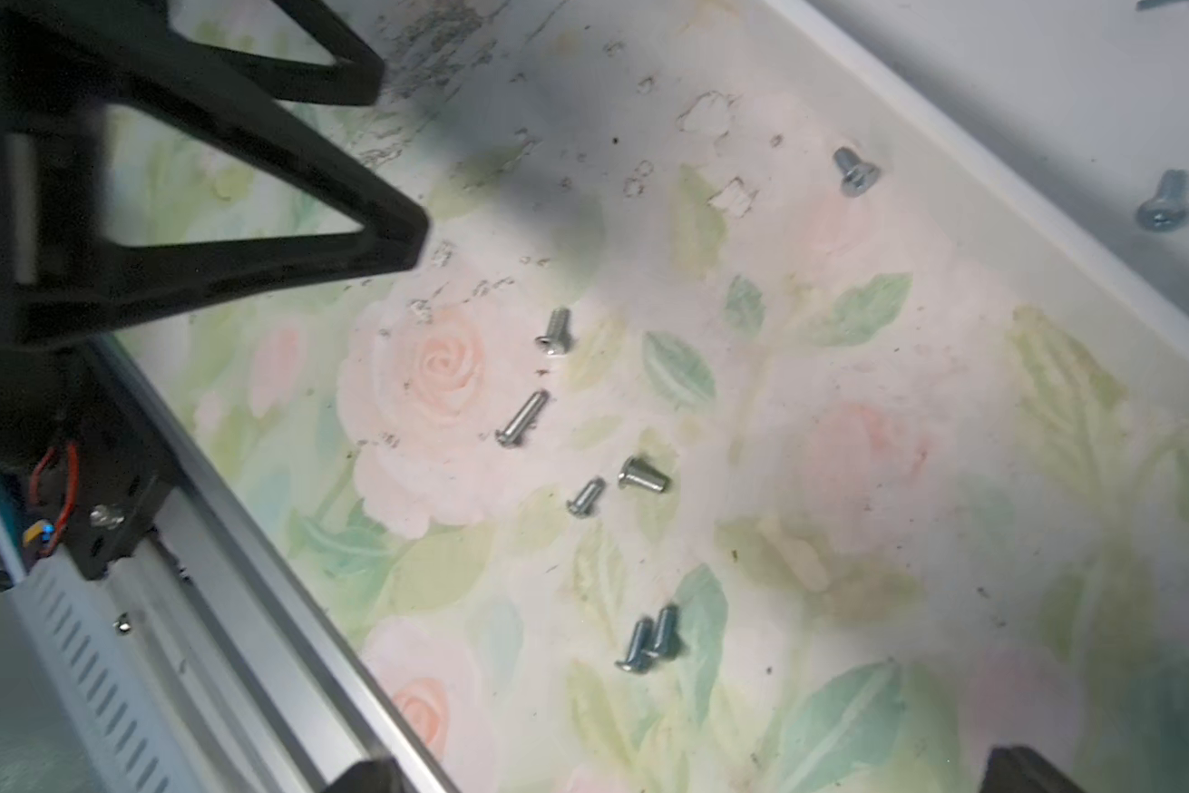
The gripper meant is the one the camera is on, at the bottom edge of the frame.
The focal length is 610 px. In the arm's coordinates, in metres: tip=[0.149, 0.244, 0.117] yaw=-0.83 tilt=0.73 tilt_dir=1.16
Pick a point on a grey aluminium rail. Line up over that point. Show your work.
Grey aluminium rail: pixel (314, 623)
Where the gripper would land: (790, 660)
Offset right in the image: about -0.209 m
Offset up in the image: about 0.001 m
Image right, in the arm's axes = (cos(yaw), sin(yaw)) = (cos(-0.83), sin(-0.83)) = (0.675, -0.738)
Image up, in the arm's axes = (-sin(yaw), cos(yaw)) = (0.738, 0.675)
Move = offset right * image right + offset up * image up = -0.209 * (0.675, -0.738) + 0.001 * (0.738, 0.675) = (-0.140, 0.155) m
Target = tip + move = (0.149, 0.244) + (-0.140, 0.155) = (0.009, 0.399) m
Distance to move = sqrt((-0.140)^2 + 0.155^2) = 0.209 m
Lined up already (within 0.02 m)? 0.209 >= 0.02, so no
